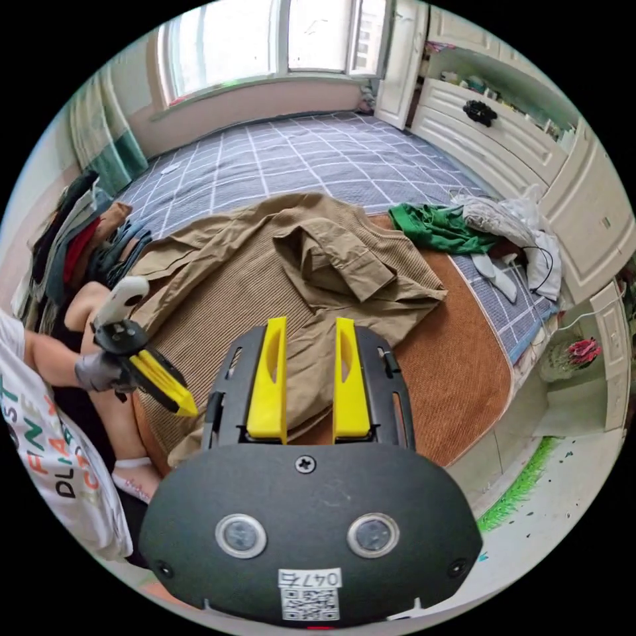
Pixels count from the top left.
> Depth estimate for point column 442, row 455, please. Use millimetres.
247 mm.
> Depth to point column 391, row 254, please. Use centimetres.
38.8 cm.
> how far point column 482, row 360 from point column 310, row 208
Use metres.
0.564 m.
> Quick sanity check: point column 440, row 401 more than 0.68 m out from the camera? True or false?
False.
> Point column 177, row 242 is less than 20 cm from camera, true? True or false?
False.
